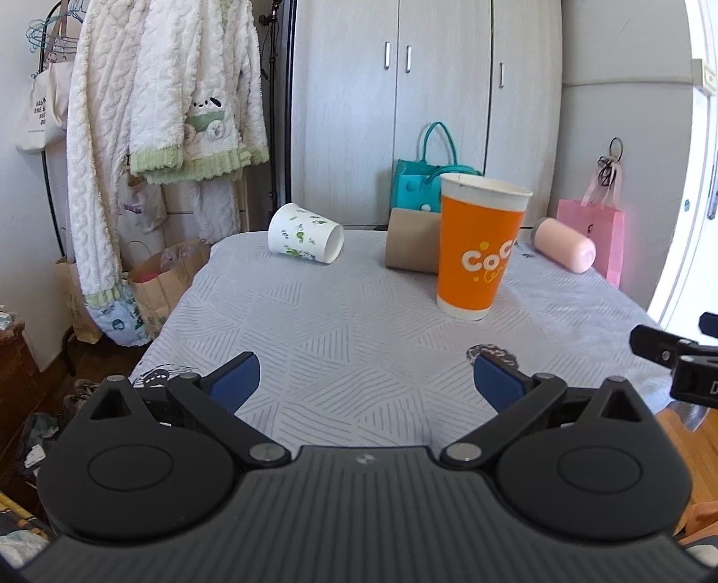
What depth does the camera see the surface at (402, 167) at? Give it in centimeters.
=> 99.0 centimeters.
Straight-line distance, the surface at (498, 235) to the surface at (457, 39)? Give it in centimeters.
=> 103.3 centimeters.
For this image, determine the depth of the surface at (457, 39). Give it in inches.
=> 36.0 inches.
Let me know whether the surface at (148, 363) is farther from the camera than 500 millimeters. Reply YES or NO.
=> NO.
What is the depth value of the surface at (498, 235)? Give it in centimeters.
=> 28.0 centimeters.
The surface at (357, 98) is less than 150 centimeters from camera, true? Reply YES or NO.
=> YES.
